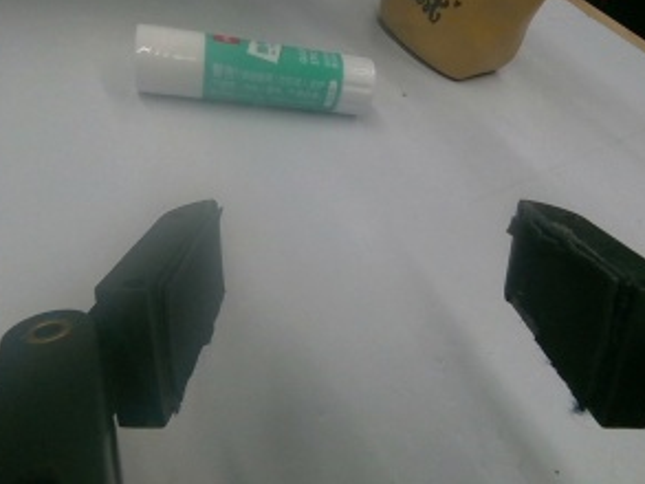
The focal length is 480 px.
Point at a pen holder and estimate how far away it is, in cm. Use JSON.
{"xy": [463, 1], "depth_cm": 23.7}
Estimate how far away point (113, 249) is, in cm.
14.5
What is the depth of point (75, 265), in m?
0.14
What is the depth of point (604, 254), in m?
0.08
